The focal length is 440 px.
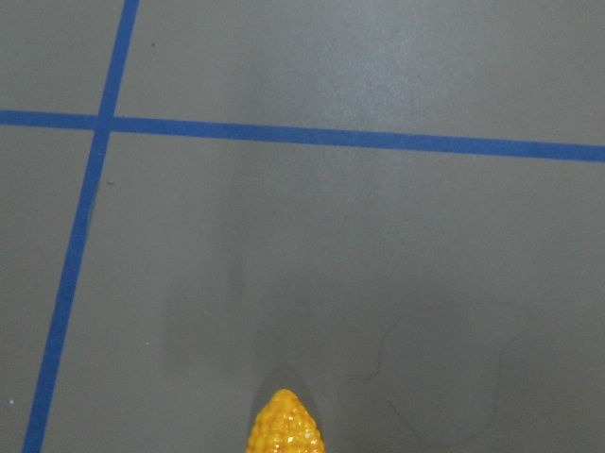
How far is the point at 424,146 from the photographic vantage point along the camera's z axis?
0.253 metres

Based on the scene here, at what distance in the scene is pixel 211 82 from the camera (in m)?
0.269

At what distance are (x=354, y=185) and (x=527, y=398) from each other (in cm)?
14.2

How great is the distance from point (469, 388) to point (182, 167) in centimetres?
19.8

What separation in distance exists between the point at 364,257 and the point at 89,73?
20.6 centimetres

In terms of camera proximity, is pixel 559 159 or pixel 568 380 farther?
pixel 559 159

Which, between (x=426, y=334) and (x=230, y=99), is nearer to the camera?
(x=426, y=334)

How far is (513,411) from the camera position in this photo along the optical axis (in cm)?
21.9

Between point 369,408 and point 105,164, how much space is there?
0.203 metres

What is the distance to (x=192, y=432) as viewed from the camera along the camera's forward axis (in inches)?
8.82

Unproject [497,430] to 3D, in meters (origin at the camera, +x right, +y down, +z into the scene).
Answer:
(0.098, 0.103, 0.218)

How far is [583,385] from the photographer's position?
221 mm

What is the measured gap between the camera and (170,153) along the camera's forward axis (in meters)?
0.259

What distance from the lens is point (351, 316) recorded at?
0.233 meters

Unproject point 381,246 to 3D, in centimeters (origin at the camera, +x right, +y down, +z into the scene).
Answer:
(4.4, 1.2, 24.1)

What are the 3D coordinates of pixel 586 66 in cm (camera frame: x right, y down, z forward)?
(17.0, -9.5, 26.1)

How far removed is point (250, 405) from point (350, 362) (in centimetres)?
5.6

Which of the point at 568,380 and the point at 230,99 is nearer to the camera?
the point at 568,380

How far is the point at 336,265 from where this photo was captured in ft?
0.787

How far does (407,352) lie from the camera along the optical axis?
8.98 inches

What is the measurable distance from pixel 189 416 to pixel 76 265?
106mm
